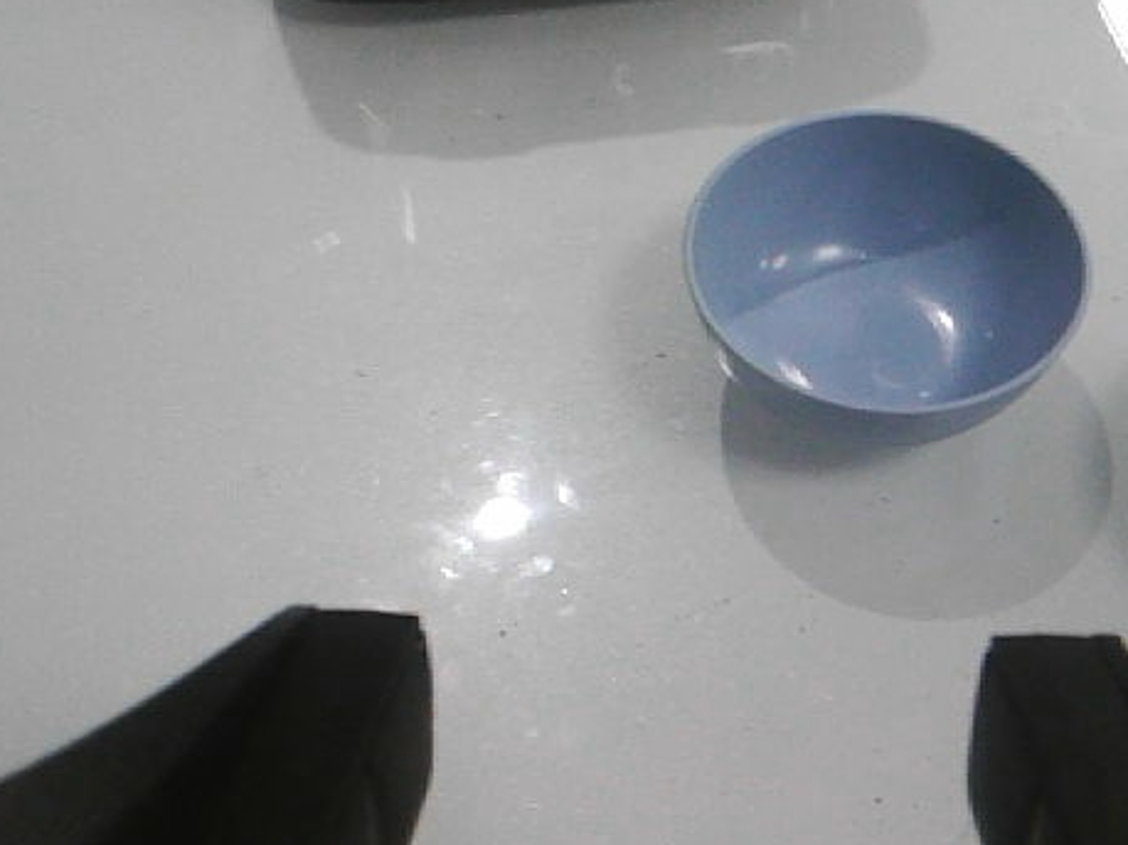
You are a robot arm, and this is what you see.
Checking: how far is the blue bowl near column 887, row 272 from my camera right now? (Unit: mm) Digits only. 461
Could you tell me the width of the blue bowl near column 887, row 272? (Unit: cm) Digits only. 13.3
